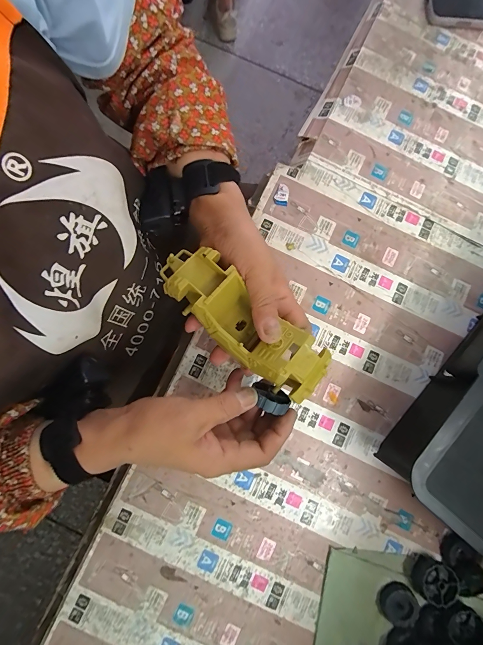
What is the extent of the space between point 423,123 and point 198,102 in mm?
337

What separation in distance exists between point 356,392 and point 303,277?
155 mm

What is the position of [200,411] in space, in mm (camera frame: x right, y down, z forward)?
(-32, 71, 247)

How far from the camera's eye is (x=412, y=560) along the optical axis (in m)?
0.354

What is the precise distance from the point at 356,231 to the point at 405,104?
20.6cm

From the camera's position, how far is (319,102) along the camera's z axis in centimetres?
44.4

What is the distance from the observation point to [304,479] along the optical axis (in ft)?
1.188

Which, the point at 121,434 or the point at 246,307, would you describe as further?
the point at 246,307

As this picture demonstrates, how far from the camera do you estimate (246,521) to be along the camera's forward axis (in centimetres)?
35.3

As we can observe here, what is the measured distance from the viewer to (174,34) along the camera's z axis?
284 mm

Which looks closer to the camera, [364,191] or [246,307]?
[246,307]

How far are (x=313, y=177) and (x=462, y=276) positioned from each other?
0.232 metres

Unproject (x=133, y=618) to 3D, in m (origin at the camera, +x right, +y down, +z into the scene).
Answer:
(-0.116, 0.318, 0.332)

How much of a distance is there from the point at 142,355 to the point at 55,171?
22.6 centimetres

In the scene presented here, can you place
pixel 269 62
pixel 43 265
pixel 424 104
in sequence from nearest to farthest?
pixel 43 265 → pixel 424 104 → pixel 269 62

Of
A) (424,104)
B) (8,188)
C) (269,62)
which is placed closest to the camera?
(8,188)

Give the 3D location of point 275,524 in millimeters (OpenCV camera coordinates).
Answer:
(39, 231, 354)

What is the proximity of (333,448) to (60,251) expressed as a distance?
347mm

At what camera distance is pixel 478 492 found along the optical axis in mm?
368

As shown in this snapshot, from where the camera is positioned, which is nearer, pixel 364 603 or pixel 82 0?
pixel 82 0

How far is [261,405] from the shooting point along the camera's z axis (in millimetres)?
278

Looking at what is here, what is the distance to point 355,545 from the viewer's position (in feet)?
1.165

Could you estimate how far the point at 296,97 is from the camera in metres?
1.251
